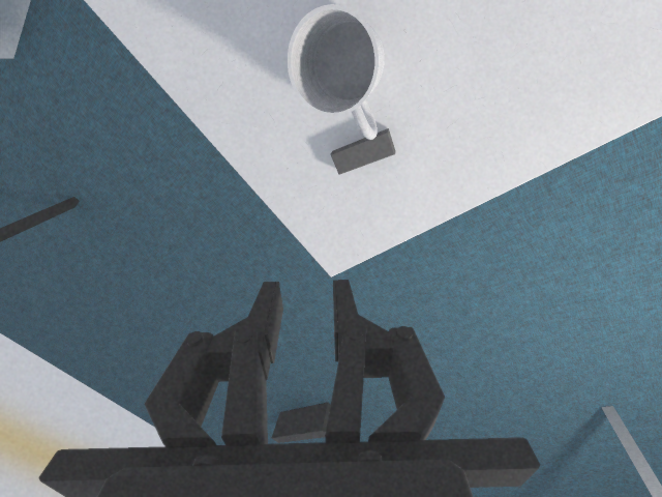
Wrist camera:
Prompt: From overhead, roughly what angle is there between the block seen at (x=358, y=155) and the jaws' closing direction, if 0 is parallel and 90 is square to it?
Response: approximately 23°

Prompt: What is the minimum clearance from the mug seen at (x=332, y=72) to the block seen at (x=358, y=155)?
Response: approximately 1.7 centimetres

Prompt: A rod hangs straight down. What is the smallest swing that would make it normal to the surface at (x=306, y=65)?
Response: approximately 90°

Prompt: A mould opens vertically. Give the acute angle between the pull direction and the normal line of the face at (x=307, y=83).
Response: approximately 90°

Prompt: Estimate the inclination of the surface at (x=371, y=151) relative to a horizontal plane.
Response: approximately 0°

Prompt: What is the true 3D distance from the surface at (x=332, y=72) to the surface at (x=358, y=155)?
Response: approximately 9.4 centimetres

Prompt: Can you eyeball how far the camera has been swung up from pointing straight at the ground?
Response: approximately 36°

